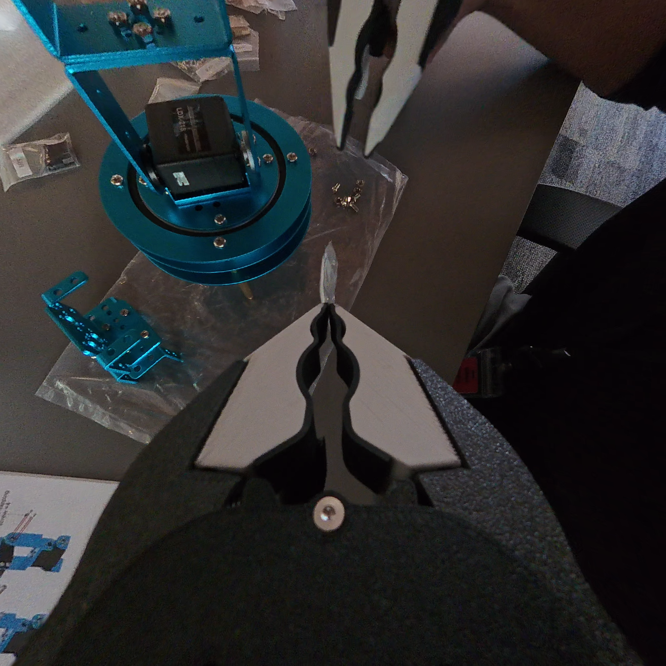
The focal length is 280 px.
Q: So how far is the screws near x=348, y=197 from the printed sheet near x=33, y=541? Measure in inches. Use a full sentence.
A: The Euclidean distance from the screws near x=348, y=197 to the printed sheet near x=33, y=541 measures 12.9 in.
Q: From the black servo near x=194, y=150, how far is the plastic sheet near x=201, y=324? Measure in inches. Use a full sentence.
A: Taking depth into account, the black servo near x=194, y=150 and the plastic sheet near x=201, y=324 are 4.7 in apart.
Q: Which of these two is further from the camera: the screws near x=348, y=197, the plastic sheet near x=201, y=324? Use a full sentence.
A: Of the screws near x=348, y=197 and the plastic sheet near x=201, y=324, the one with the larger depth is the screws.
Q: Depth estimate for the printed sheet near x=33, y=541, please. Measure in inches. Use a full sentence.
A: The camera's distance to the printed sheet near x=33, y=541 comes out to 6.7 in.
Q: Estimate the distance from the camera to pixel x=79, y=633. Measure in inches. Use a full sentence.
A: The distance between the lens and pixel x=79, y=633 is 1.5 in.
